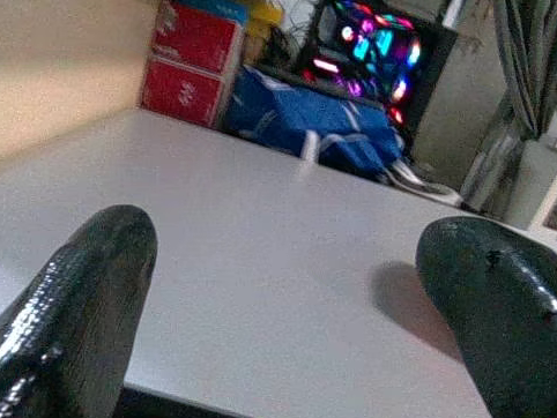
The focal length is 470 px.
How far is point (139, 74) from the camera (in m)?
0.852
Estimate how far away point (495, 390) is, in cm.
7.9
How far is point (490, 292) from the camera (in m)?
0.078
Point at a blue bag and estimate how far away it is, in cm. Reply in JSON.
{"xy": [318, 126], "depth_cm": 88.2}
